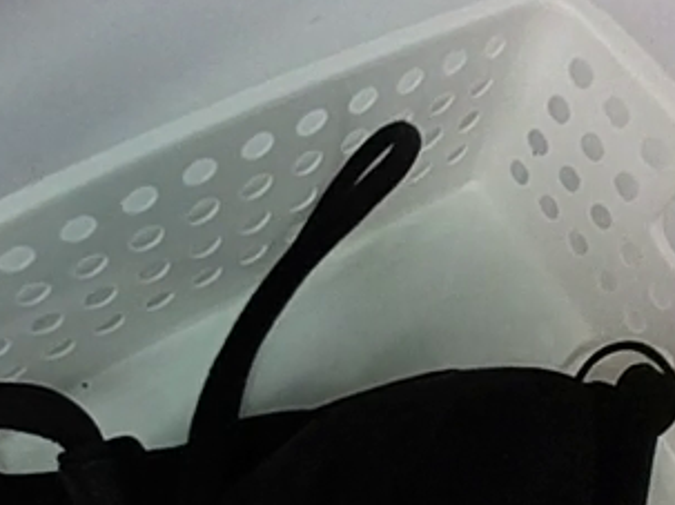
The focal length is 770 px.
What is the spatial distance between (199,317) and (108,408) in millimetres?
38

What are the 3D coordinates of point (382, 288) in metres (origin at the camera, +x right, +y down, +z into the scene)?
(0.014, 0.011, 0.239)

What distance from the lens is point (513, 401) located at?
0.173 m

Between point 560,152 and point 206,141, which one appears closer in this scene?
point 206,141

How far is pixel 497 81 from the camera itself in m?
0.215

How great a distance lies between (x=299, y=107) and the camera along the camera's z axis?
0.171 meters

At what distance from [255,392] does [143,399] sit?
0.032 metres

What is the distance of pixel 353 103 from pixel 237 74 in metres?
0.103

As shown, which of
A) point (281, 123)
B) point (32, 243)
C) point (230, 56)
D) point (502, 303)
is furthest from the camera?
point (230, 56)

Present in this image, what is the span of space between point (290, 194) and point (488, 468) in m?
0.084

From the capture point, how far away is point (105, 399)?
208mm

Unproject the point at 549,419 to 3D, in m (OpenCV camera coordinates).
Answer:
(0.051, 0.038, 0.174)

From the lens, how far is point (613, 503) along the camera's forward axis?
0.576ft

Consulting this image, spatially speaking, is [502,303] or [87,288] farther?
[502,303]

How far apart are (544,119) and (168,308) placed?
12.3cm

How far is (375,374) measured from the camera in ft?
0.735

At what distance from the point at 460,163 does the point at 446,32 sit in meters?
0.069

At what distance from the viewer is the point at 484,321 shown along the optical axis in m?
0.238

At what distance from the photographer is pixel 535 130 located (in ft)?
0.741

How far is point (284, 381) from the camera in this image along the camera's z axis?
21.9 centimetres

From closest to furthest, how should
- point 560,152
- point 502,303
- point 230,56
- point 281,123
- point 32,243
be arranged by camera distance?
1. point 32,243
2. point 281,123
3. point 560,152
4. point 502,303
5. point 230,56

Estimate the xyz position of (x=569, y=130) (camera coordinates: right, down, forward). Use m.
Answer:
(0.067, -0.036, 0.214)

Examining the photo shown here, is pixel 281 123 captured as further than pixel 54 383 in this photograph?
No
